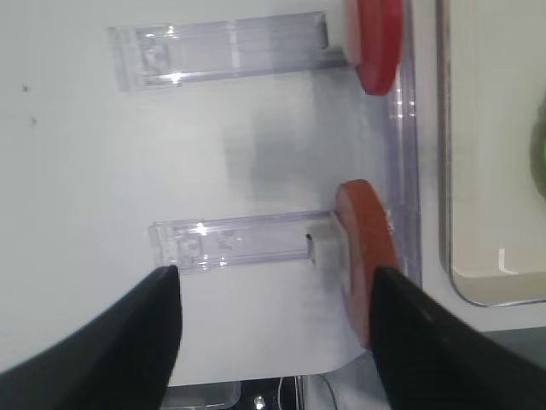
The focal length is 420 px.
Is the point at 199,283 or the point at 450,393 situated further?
the point at 199,283

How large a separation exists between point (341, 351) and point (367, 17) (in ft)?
0.770

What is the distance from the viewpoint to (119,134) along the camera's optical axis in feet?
0.907

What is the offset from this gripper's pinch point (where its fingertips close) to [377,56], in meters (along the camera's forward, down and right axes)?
(0.081, -0.090, 0.049)

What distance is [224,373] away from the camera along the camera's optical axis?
31.8 centimetres

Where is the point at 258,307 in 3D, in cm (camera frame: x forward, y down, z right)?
(30.7, 8.8, -1.1)

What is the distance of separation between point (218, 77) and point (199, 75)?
0.013 meters

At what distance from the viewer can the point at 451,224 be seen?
29.3cm

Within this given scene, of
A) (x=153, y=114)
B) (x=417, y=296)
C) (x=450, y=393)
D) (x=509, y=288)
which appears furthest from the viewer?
(x=509, y=288)

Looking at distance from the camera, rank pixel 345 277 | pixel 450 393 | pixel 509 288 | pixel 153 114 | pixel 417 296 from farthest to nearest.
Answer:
1. pixel 509 288
2. pixel 153 114
3. pixel 345 277
4. pixel 417 296
5. pixel 450 393

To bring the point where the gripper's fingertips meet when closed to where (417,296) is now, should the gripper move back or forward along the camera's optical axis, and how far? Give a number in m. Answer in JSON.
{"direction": "back", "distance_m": 0.024}

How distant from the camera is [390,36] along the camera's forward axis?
0.630 ft

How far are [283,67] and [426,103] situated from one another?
0.319 feet

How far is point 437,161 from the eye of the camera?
28.4cm

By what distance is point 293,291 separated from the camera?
0.305m

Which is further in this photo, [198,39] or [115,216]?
[115,216]

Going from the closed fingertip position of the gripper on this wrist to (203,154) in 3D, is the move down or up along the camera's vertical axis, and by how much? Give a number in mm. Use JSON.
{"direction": "up", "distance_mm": 49}

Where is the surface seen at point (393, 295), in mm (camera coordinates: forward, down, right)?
(99, 26, 28)

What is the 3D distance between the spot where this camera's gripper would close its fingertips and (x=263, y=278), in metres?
0.185

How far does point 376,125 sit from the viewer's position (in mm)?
281

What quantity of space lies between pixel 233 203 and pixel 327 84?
102 mm

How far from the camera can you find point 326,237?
255mm

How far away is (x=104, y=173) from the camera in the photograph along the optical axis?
0.282 metres

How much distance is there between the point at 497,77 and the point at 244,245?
202 mm

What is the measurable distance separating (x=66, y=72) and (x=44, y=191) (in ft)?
0.266

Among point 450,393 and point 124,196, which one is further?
point 124,196

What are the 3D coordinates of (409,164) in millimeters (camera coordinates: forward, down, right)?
(286, -15, 92)
